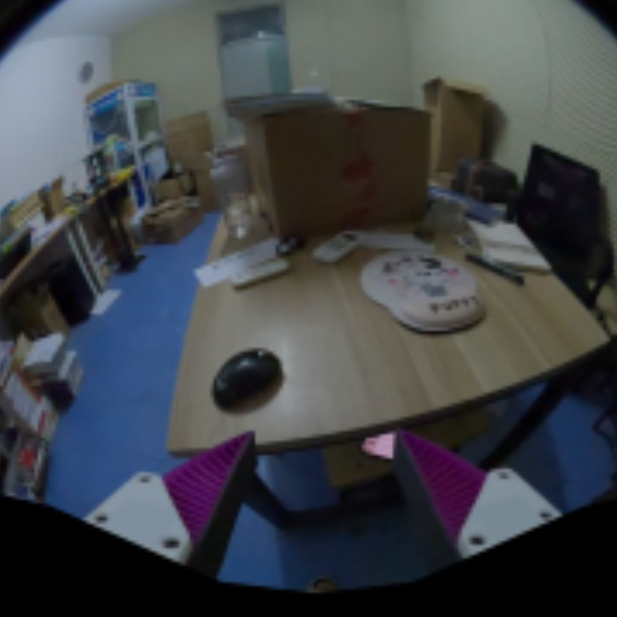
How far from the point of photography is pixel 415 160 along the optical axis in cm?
66.0

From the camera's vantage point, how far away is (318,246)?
68.7 cm

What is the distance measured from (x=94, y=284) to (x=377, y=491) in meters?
2.492

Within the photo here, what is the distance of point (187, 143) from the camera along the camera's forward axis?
112.86 inches

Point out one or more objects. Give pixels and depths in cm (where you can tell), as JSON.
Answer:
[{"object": "large cardboard box", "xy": [339, 170], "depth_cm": 63.6}, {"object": "wooden table", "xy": [363, 356], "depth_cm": 41.4}, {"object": "black mouse", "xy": [246, 377], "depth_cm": 37.7}, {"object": "dark monitor", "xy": [567, 211]}]

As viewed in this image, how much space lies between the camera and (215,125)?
3.164 meters

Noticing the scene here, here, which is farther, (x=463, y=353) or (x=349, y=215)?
(x=349, y=215)

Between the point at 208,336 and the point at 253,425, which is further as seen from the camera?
the point at 208,336

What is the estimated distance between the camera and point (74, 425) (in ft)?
3.641

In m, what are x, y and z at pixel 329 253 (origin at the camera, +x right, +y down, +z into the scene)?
(0.043, -0.116, 0.625)

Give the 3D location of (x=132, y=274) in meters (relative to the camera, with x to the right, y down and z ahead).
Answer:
(-1.535, -0.313, 2.301)

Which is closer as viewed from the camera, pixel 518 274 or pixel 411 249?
pixel 518 274

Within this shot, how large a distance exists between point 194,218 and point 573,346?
3.201 m

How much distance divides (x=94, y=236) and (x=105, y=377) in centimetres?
173.4

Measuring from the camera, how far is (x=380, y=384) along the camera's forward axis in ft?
1.229

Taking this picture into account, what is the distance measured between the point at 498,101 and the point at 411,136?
2020mm

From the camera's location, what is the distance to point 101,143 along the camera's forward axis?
94.08 inches

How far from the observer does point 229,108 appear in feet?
1.749
